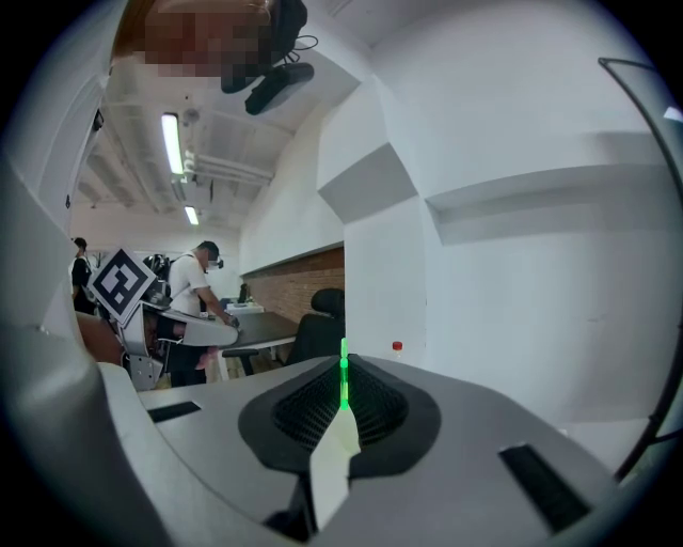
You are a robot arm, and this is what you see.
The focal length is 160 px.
[INFO] true distance the spot at x=419, y=206 to the spot at x=471, y=175 (m): 0.20
[INFO] the spot at x=438, y=181 depth (from camera) (m): 0.46
[INFO] the spot at x=227, y=285 depth (m): 4.30
[INFO] the spot at x=471, y=175 or the spot at x=354, y=166 nearer camera: spot at x=471, y=175
[INFO] measured depth of the spot at x=419, y=206 (m): 0.49
